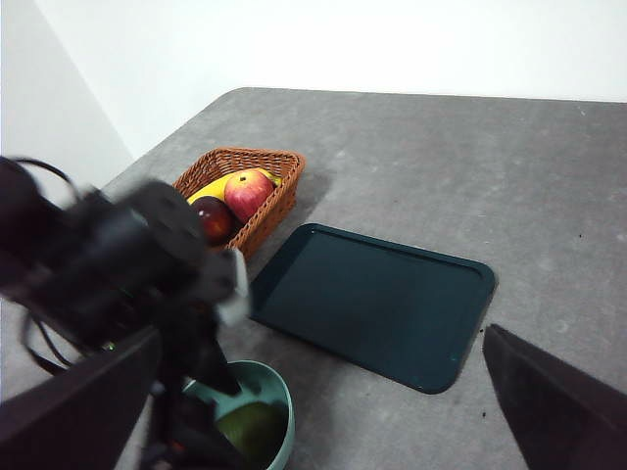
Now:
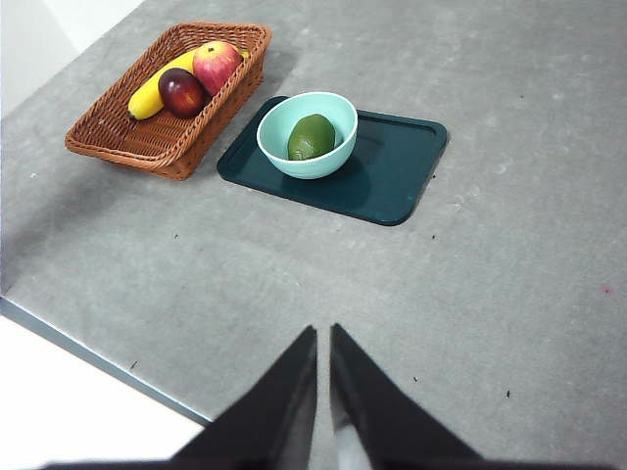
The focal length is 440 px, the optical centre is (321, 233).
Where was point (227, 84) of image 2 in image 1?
[256, 215]
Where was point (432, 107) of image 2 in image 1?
[476, 243]
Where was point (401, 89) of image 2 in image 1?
[440, 220]
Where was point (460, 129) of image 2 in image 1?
[510, 272]
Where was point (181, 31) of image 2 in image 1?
[218, 156]
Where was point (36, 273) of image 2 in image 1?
hidden
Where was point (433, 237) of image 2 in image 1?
[483, 415]
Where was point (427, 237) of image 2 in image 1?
[476, 414]
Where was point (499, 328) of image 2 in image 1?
out of view
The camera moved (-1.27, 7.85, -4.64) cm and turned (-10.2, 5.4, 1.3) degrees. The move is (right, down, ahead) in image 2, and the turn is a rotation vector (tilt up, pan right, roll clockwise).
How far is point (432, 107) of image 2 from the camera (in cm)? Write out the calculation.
In image 1: (476, 243)
Lens distortion: small
With the camera's turn undone = (476, 243) rotated by (10.2, -5.4, -1.3) degrees = (432, 162)
Parallax in y = 162 - 107 = 55 px
Pixels from centre = 162 - 233 = -71 px
Depth = (focal length * move down - pixels from centre * move ahead) / parallax = (440 * 7.85 - (-71) * (-4.64)) / 55 = (3454 - 329.44) / 55 = 3124.56 / 55 = 56.8 cm
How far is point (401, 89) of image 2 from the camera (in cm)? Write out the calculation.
In image 1: (440, 220)
Lens distortion: small
With the camera's turn undone = (440, 220) rotated by (10.2, -5.4, -1.3) degrees = (397, 139)
Parallax in y = 139 - 89 = 50 px
Pixels from centre = 139 - 233 = -94 px
Depth = (focal length * move down - pixels from centre * move ahead) / parallax = (440 * 7.85 - (-94) * (-4.64)) / 50 = (3454 - 436.16) / 50 = 3017.84 / 50 = 60.4 cm
